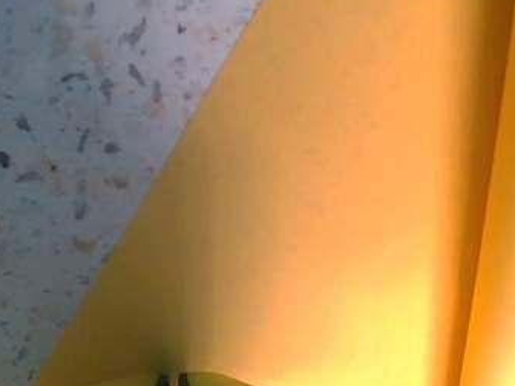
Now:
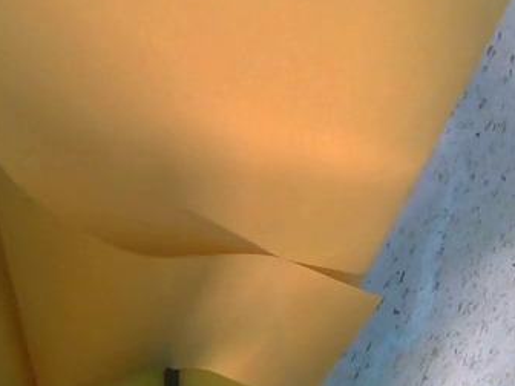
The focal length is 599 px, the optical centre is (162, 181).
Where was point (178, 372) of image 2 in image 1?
on the gripper
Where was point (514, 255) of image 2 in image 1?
out of view
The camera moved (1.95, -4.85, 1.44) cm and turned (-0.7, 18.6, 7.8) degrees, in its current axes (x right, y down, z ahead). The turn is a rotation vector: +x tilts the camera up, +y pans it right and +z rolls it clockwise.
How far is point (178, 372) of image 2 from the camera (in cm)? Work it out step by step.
Match in image 1: it moves with the camera, so can't triangulate
Estimated depth: about 8.5 cm
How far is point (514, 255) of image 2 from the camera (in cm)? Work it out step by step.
Match in image 1: out of view, so can't triangulate
Estimated depth: about 20.1 cm
